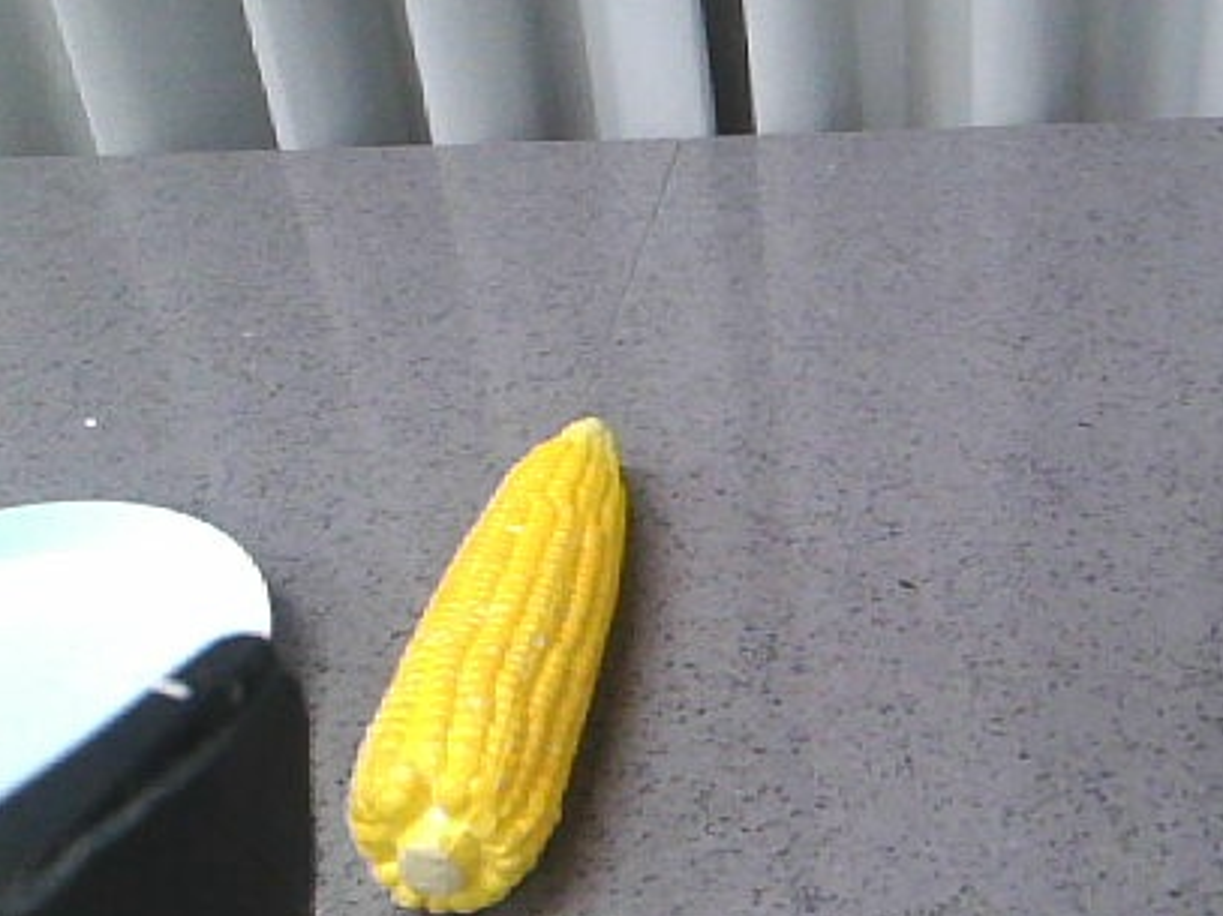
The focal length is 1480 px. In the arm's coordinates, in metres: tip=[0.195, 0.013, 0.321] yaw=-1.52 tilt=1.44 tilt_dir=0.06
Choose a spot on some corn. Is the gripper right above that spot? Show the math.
Corn: at (503, 662)
Spot straight below the gripper: below the image
Error right in the image ≈ -0.086 m
Error up in the image ≈ 0.198 m
Image right, in the arm's axes = (cos(yaw), sin(yaw)) = (cos(-1.52), sin(-1.52)) = (0.051, -0.999)
Image up, in the arm's axes = (-sin(yaw), cos(yaw)) = (0.999, 0.051)
Move = error right · image right + error up · image up = -0.086 · (0.051, -0.999) + 0.198 · (0.999, 0.051) = (0.193, 0.096) m
New position = tip + move = (0.195, 0.013) + (0.193, 0.096) = (0.388, 0.109) m
Length of the move = √(0.193² + 0.096²) = 0.216 m
Lined up (within 0.02 m)? 0.216 ≥ 0.02, so no
